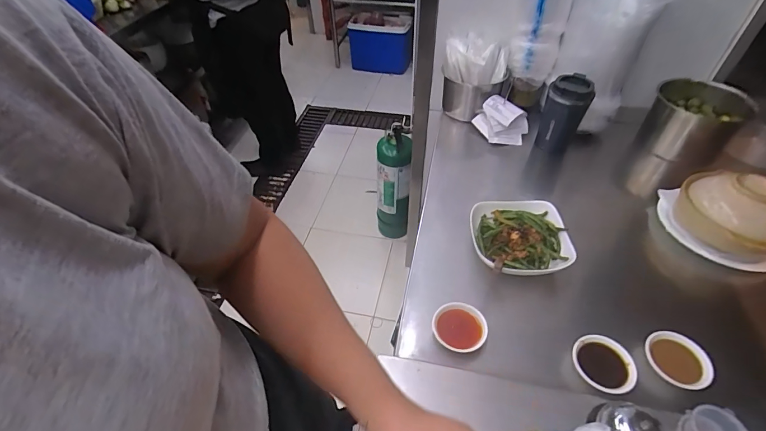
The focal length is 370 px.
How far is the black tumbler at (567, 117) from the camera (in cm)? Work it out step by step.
Endpoints: (581, 74), (540, 148)
Actual span: about 18.0 cm
Span in pixels = sqrt((581 - 540)^2 + (148 - 74)^2) = 85 px
Distance = focal length * actual span / span in pixels = 370 * 18.0 / 85 = 78.4 cm
